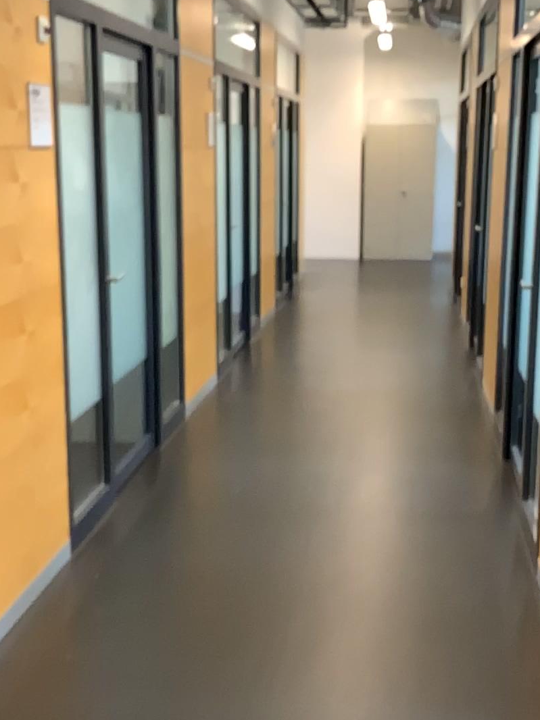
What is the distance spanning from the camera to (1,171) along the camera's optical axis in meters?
3.47

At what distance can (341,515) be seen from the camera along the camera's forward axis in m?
4.69

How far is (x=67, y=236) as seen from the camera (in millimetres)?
4345

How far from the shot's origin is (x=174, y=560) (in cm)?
418

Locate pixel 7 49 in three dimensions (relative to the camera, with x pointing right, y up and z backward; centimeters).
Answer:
(-83, 98, -346)

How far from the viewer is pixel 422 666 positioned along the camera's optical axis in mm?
3328

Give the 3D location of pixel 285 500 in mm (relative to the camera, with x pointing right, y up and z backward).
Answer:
(72, -629, -4883)

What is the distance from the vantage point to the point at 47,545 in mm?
3980

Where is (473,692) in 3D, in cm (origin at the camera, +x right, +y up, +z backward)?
(60, -98, -318)

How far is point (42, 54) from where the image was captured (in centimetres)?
371

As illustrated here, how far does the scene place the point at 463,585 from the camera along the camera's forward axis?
156 inches

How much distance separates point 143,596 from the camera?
387 cm
